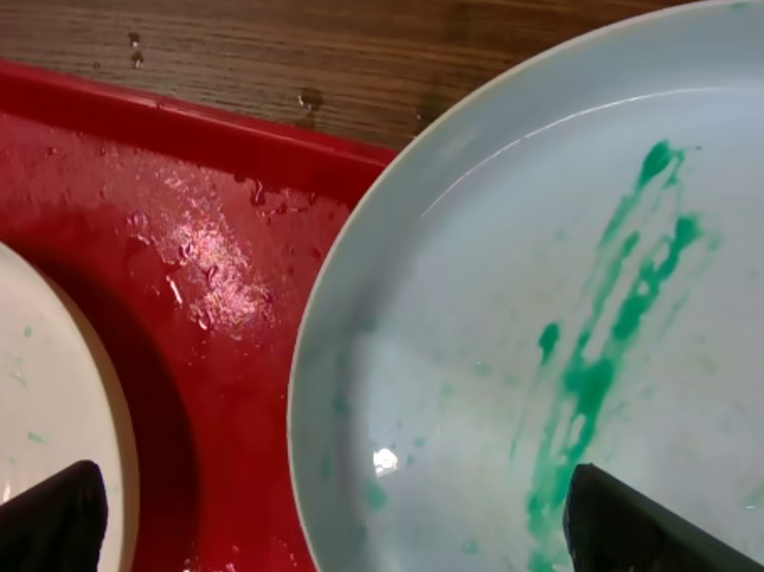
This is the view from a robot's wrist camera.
Moving straight along its axis, the tool tip reaches the level of the red tray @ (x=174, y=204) after 104 mm.
For the fingers to point right at the red tray, the wrist-cam view says move up.
Moving straight along its axis, the tool tip reaches the level of the plate @ (x=596, y=290) after 46 mm.
Seen from the wrist camera, the red tray is offset from the fingertips by 54 mm left.
To bring the tool in line with the plate @ (x=596, y=290), nudge it right.
